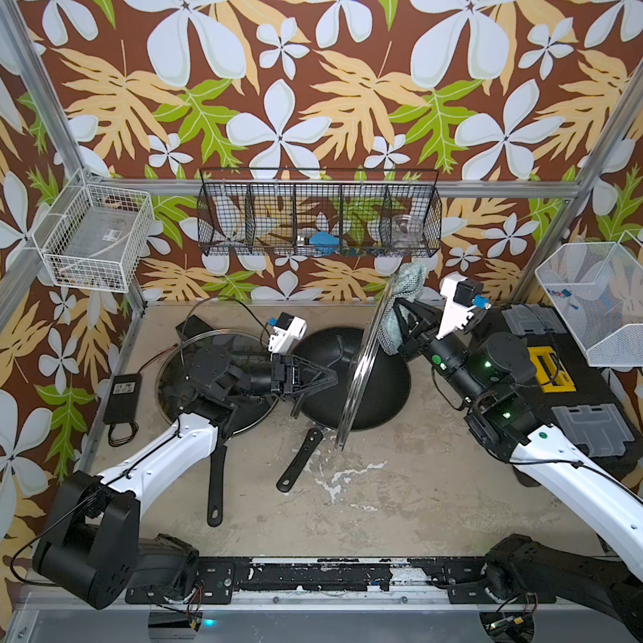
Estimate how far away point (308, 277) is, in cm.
119.3
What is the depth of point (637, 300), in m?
0.79
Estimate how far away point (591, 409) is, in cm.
79.6
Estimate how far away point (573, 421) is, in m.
0.78
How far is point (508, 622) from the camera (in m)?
0.75
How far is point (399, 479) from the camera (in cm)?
88.8
